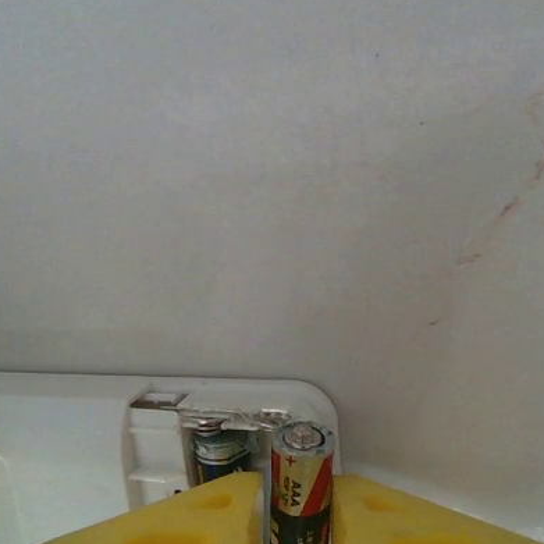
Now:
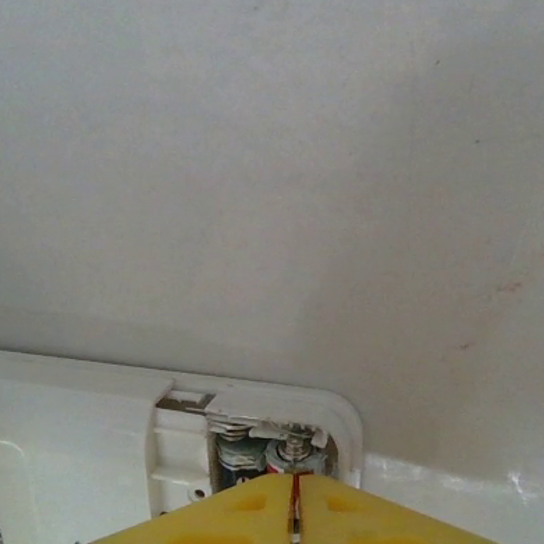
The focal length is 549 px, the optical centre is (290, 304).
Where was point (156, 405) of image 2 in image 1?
[130, 405]
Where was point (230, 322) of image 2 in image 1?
[207, 321]
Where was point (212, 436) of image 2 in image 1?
[186, 431]
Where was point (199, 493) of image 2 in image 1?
[177, 492]
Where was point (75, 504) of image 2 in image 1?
[60, 513]
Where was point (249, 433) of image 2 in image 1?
[222, 426]
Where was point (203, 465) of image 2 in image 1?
[179, 462]
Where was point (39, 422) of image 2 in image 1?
[25, 430]
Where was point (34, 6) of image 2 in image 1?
[20, 44]
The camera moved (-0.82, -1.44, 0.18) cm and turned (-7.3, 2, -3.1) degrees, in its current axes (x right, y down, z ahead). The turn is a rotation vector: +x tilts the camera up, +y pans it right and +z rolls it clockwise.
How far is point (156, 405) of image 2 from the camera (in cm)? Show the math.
In image 1: (130, 405)
Lens distortion: small
Corrected for the turn = (130, 405) rotated by (7.3, -2, 3.1) degrees = (108, 325)
Parallax in y = 325 - 405 = -80 px
Pixels from centre = 325 - 304 = 21 px
Depth = (focal length * move down - pixels from centre * move ahead) / parallax = (549 * (-1.44) - 21 * 0.18) / (-80) = (-790.56 - 3.78) / (-80) = -794.34 / (-80) = 9.9 cm
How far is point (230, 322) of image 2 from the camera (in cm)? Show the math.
In image 1: (207, 321)
Lens distortion: small
Corrected for the turn = (207, 321) rotated by (7.3, -2, 3.1) degrees = (188, 246)
Parallax in y = 246 - 322 = -76 px
Pixels from centre = 246 - 304 = -58 px
Depth = (focal length * move down - pixels from centre * move ahead) / parallax = (549 * (-1.44) - (-58) * 0.18) / (-76) = (-790.56 - (-10.44)) / (-76) = -780.12 / (-76) = 10.3 cm
